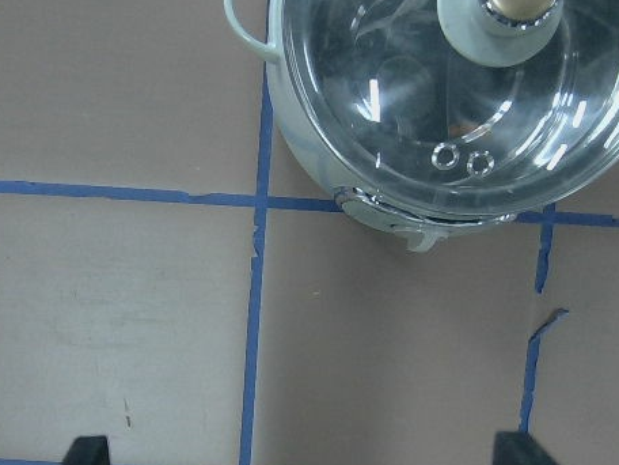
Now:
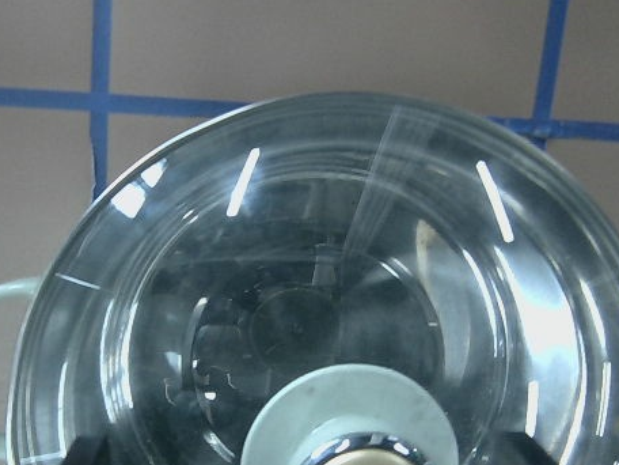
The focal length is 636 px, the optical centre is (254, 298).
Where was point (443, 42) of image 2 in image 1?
out of view
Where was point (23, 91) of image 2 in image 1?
out of view
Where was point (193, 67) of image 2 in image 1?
out of view
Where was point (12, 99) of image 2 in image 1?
out of view
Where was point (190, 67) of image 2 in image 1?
out of view
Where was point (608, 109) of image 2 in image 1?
out of view
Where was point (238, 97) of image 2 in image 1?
out of view
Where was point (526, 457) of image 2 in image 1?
on the gripper
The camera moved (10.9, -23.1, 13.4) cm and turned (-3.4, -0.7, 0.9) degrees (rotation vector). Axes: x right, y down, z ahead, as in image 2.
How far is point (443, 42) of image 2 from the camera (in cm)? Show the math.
In image 1: out of view, so can't triangulate
Depth by eye ≈ 32.9 cm
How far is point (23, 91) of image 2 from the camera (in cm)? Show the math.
In image 1: out of view, so can't triangulate
Depth by eye ≈ 33.3 cm
